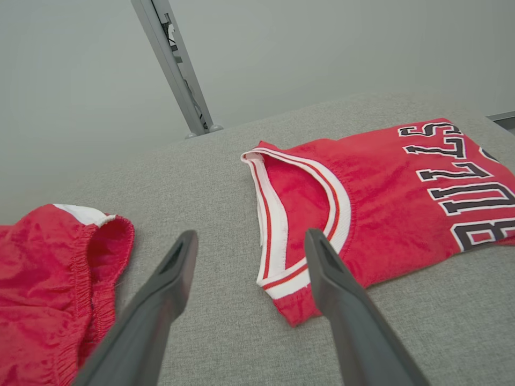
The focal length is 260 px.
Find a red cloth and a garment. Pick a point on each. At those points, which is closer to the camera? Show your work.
Red cloth: at (10, 283), depth ≈ 22.4 cm
Garment: at (409, 196), depth ≈ 19.8 cm
Depths: 19.8 < 22.4
Answer: garment
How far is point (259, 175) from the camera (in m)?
0.254
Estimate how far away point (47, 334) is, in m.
0.198
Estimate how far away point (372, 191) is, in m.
0.206
